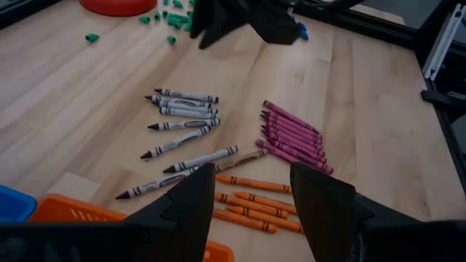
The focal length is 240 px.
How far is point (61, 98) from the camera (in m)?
0.31
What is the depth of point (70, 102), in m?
0.31
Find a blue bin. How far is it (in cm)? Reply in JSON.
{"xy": [18, 204], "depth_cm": 17.5}
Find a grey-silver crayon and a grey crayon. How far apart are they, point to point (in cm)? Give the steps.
Grey-silver crayon: pixel (178, 141), depth ≈ 29.0 cm
Grey crayon: pixel (182, 166), depth ≈ 26.9 cm
Gap across the image ≈ 2.9 cm
Depth gap = 29.0 − 26.9 = 2.1 cm
Straight-line distance = √(gap across the image² + depth gap²) = √(2.9² + 2.1²) = 3.6 cm
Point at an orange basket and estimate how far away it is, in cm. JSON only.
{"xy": [59, 208], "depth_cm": 17.9}
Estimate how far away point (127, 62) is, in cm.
37.1
